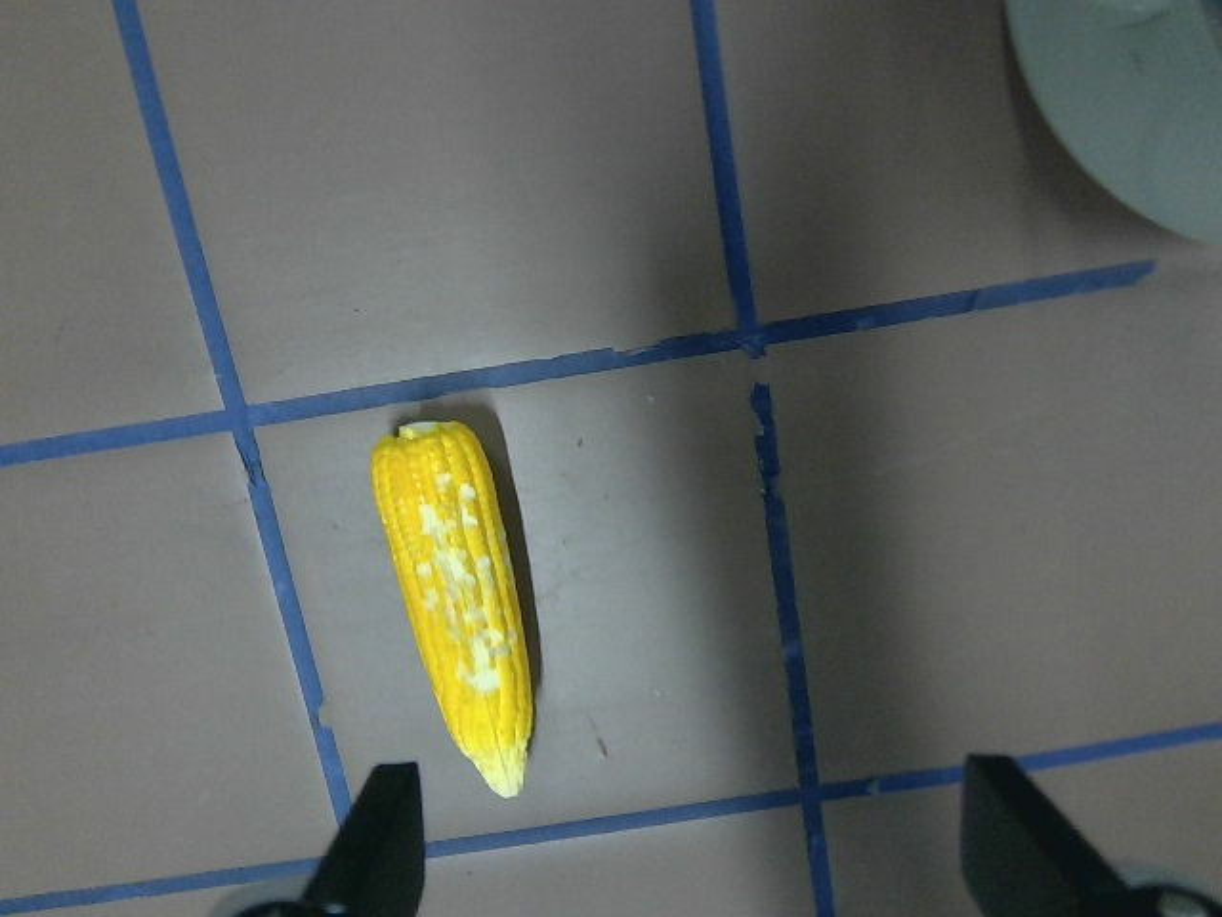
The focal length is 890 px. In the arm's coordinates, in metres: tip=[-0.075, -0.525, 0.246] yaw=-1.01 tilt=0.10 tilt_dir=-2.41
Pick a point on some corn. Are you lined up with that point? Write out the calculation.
Corn: pixel (434, 491)
Going straight down, the gripper lands at: (636, 467)
Gap right in the image ~ -0.086 m
Gap up in the image ~ 0.003 m
Image right, in the arm's axes = (cos(yaw), sin(yaw)) = (cos(-1.01), sin(-1.01)) = (0.532, -0.847)
Image up, in the arm's axes = (-sin(yaw), cos(yaw)) = (0.847, 0.532)
Move = gap right * image right + gap up * image up = -0.086 * (0.532, -0.847) + 0.003 * (0.847, 0.532) = (-0.043, 0.074) m
Goal = tip + move = (-0.075, -0.525) + (-0.043, 0.074) = (-0.118, -0.451) m
Length of the move = sqrt((-0.043)**2 + 0.074**2) = 0.086 m
Lined up (within 0.02 m)? 0.086 >= 0.02, so no
